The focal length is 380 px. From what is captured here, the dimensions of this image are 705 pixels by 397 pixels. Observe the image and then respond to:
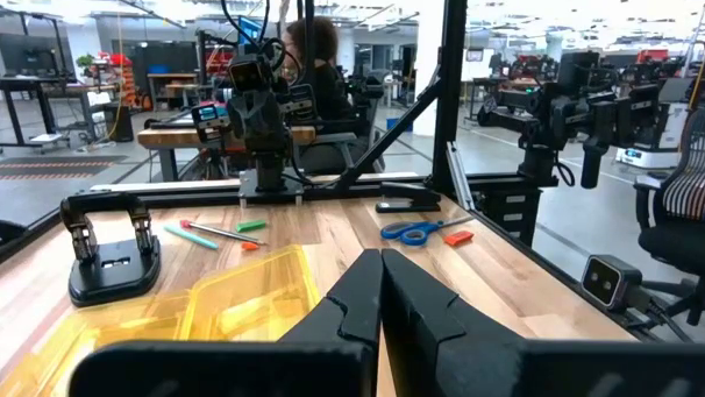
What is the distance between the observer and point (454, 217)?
68.6cm

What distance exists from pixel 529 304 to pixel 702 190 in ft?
4.300

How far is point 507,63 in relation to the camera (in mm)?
5115

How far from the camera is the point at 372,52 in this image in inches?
203.17

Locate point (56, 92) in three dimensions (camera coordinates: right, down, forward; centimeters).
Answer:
(-371.7, -132.9, 467.6)

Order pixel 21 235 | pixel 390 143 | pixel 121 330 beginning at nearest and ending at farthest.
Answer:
pixel 121 330, pixel 21 235, pixel 390 143

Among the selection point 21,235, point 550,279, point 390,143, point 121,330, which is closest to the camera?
point 121,330

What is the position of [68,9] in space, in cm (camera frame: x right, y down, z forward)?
(-348.7, -231.1, 457.8)

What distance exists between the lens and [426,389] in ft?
0.209

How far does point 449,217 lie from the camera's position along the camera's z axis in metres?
0.685

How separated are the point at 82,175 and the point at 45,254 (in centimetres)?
398.0

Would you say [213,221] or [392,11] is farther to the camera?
[392,11]

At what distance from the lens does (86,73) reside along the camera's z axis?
4784mm

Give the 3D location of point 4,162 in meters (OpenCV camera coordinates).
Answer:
(-3.937, -0.407, 4.201)

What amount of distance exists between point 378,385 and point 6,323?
15.63 inches

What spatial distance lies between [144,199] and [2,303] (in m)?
0.317

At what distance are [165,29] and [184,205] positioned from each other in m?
5.088

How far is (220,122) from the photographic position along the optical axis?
665 mm

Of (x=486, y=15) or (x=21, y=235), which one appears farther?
(x=486, y=15)

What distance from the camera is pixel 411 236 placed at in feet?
1.997

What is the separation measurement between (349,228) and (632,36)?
5.765 meters

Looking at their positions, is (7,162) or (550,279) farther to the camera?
(7,162)

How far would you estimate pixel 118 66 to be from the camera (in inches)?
189.42
